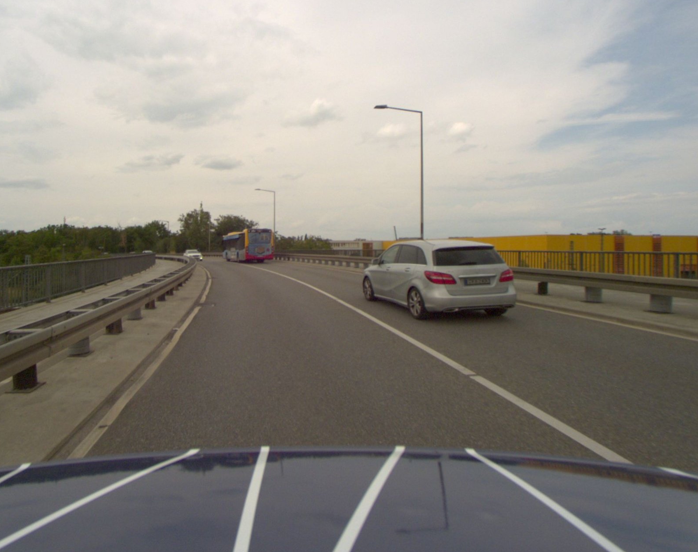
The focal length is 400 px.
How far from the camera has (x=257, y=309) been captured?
1024cm

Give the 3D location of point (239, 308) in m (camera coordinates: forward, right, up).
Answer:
(10.40, -2.98, -0.90)

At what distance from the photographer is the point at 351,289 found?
567 inches

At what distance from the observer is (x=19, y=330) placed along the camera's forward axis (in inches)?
254

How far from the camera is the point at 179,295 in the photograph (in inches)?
475

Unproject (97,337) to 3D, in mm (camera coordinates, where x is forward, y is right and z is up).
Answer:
(4717, -3281, -829)

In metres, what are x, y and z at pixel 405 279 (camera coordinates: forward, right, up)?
(8.36, 1.03, -0.05)

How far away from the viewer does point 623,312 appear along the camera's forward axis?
9.14 meters

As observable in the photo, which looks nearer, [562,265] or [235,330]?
[235,330]

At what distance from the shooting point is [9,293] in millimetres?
7107

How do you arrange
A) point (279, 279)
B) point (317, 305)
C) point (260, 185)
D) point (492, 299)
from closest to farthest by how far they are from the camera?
point (492, 299) < point (317, 305) < point (279, 279) < point (260, 185)

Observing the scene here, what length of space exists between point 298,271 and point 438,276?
17625mm

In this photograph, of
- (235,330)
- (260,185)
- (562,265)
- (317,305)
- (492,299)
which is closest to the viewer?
(492,299)

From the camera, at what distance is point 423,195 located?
2242 centimetres

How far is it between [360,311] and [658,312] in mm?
5276

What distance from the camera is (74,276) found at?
10.2 meters

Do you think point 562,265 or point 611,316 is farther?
point 562,265

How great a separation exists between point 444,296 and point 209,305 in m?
6.68

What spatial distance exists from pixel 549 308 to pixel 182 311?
764 centimetres

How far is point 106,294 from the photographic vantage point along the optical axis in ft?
38.4

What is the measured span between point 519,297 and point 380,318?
2.89 meters

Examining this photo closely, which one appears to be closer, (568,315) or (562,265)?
(568,315)

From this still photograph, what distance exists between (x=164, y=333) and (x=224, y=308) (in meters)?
3.20
